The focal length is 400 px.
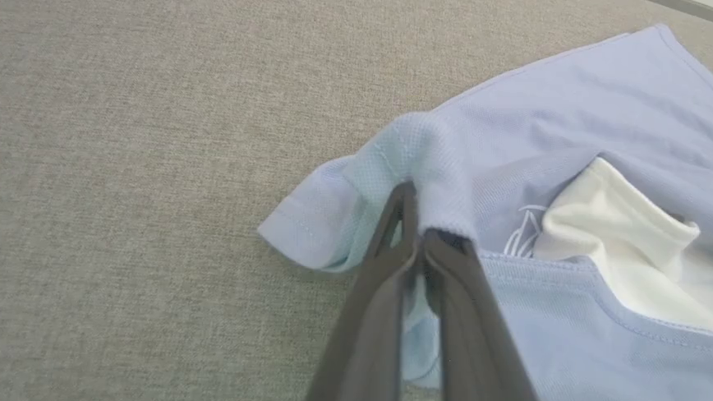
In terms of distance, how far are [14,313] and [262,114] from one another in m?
0.117

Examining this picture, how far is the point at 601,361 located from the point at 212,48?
0.237 metres

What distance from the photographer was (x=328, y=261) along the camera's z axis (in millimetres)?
163

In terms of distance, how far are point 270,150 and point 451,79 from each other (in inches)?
4.49

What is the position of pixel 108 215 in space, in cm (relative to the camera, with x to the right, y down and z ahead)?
(-9.5, 0.5, 16.7)

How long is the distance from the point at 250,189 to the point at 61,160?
7.6 centimetres

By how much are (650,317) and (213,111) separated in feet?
0.723

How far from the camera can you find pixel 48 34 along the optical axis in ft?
0.671

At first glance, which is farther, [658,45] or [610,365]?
[658,45]

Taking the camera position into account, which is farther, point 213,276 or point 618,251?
point 618,251

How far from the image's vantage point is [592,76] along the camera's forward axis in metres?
0.255

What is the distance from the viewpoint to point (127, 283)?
6.21 inches

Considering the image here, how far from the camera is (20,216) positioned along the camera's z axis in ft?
0.535

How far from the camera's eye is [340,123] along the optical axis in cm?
20.2

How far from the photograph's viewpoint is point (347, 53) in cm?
22.5

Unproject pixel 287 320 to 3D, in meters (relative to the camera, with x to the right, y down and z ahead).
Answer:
(-0.026, 0.045, 0.160)

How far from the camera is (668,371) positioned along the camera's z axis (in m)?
0.173

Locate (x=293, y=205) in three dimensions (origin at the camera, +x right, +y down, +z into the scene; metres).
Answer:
(-0.025, 0.001, 0.169)

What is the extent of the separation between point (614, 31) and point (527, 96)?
0.138 meters

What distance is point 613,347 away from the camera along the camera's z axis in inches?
6.73

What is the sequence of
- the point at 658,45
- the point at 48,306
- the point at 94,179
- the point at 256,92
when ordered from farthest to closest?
1. the point at 658,45
2. the point at 256,92
3. the point at 94,179
4. the point at 48,306

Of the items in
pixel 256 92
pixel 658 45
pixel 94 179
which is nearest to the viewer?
pixel 94 179

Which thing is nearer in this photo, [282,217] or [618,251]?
[282,217]
